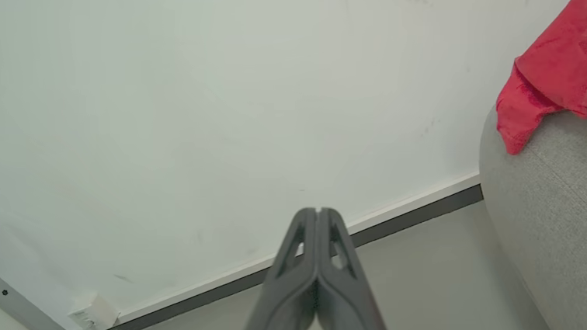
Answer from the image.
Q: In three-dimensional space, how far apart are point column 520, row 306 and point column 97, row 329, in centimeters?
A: 102.3
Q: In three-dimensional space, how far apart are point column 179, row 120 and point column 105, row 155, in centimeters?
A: 18.8
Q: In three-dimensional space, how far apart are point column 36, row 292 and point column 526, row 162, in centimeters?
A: 120.6
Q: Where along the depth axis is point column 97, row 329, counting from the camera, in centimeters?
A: 102.4
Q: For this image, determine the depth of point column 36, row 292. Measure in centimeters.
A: 104.8
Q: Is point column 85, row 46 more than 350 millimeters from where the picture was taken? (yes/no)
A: yes
